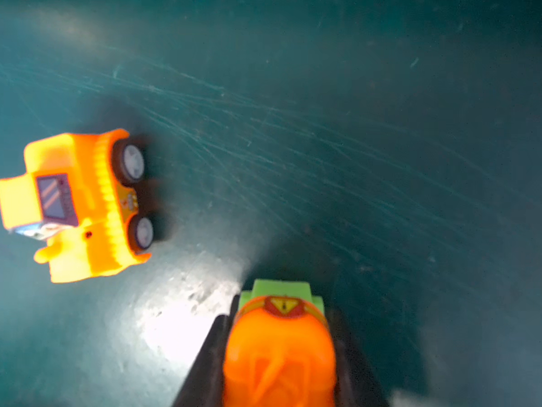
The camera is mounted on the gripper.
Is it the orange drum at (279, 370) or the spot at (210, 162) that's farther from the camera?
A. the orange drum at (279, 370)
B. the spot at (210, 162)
B
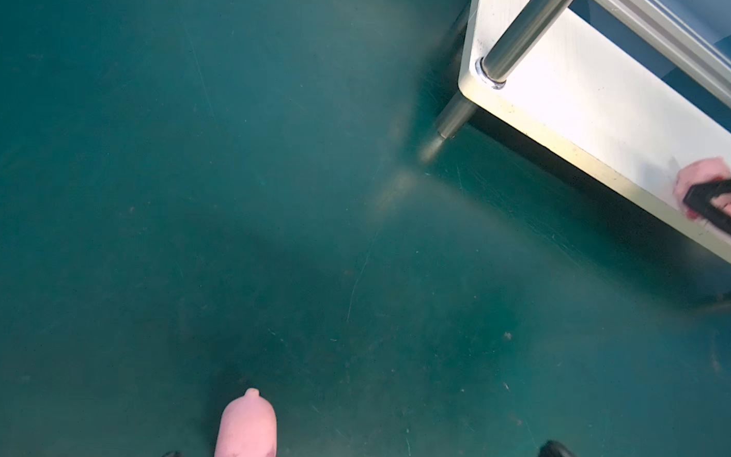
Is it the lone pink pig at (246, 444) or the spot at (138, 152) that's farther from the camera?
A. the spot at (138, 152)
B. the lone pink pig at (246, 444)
A
